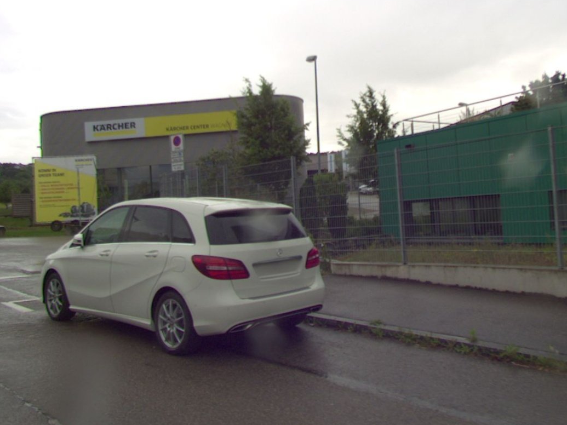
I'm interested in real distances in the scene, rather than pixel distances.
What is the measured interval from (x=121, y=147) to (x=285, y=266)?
39671mm

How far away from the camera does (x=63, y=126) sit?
1715 inches

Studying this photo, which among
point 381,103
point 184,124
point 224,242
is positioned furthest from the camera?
point 184,124

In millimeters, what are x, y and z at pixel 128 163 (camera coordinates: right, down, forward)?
(-11938, -3712, 42880)

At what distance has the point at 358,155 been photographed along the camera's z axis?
23.7m

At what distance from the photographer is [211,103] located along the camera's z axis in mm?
41819

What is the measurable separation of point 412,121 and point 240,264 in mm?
15309

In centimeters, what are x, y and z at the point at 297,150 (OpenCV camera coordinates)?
(54, -223, 2020)

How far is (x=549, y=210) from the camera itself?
14.5 m

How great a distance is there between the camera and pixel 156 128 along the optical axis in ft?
139

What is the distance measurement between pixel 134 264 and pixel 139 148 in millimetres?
38416

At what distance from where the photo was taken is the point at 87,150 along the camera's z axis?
4331cm

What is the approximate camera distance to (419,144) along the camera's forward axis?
716 inches

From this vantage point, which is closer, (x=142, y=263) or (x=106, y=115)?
(x=142, y=263)

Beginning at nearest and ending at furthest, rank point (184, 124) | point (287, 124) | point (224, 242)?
point (224, 242) → point (287, 124) → point (184, 124)

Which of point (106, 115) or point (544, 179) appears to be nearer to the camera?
point (544, 179)

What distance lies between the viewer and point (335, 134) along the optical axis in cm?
2433

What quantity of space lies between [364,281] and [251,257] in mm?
4367

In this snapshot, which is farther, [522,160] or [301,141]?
[301,141]

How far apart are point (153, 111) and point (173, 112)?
5.39ft

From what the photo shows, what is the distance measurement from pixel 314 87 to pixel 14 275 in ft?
52.8

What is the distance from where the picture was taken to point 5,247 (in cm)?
2519

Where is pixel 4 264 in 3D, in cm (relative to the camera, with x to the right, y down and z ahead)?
(-837, 152, 1705)
